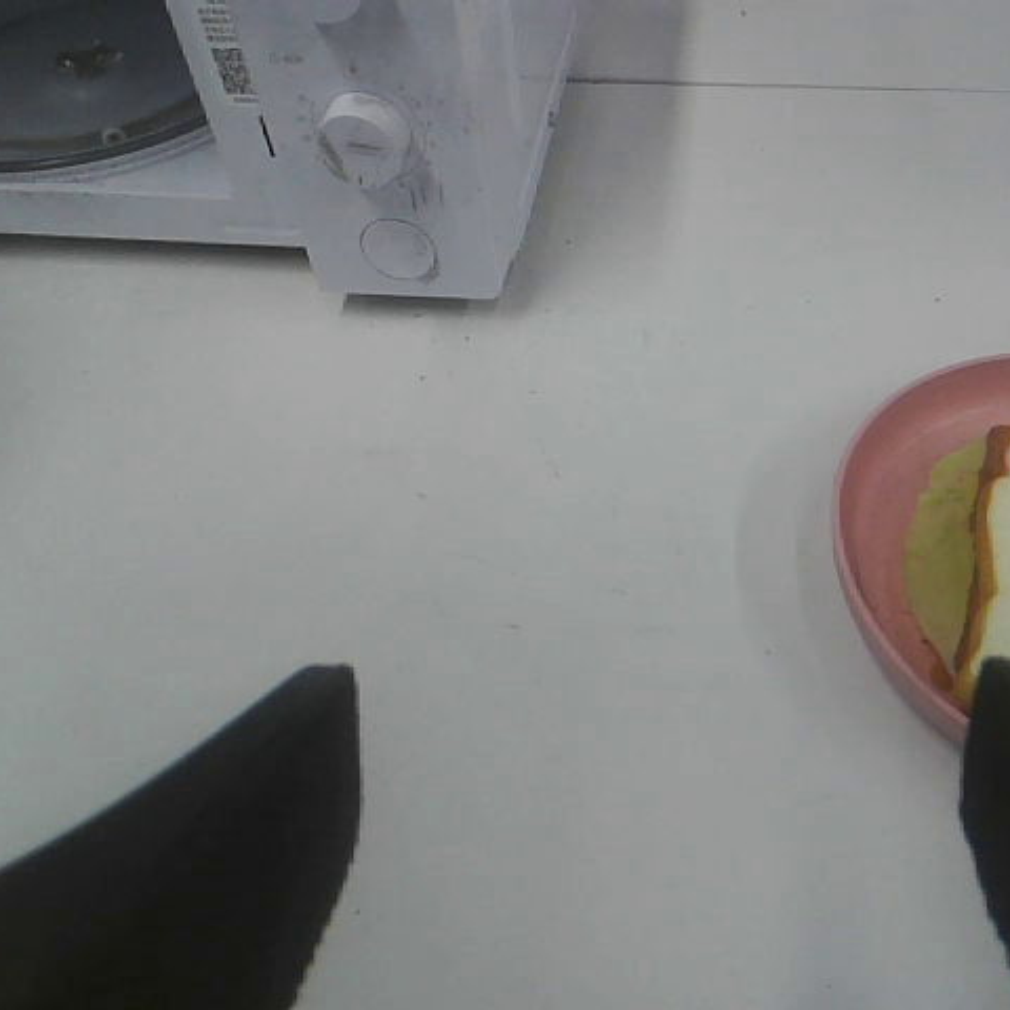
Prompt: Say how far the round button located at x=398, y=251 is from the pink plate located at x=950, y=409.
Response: 10.6 inches.

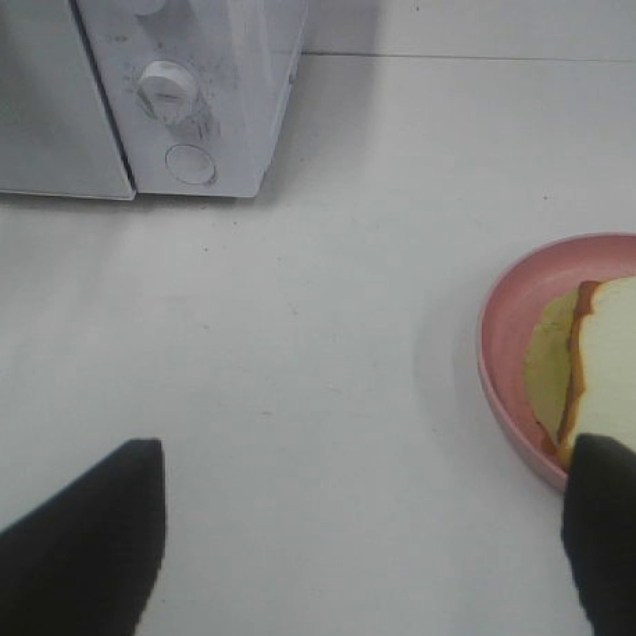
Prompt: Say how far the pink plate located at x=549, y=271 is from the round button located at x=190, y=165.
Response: 10.5 inches.

